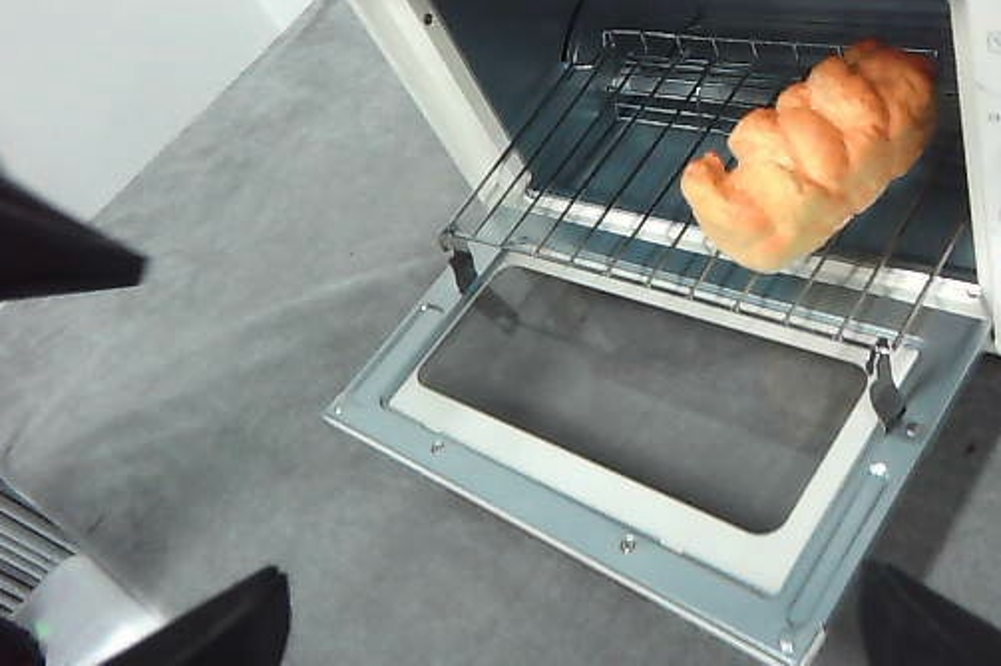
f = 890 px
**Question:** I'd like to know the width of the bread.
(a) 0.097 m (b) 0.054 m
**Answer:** (b) 0.054 m

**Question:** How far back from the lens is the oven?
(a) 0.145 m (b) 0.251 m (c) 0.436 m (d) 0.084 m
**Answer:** (c) 0.436 m

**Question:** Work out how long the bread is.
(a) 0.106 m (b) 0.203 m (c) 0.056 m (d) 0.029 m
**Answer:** (a) 0.106 m

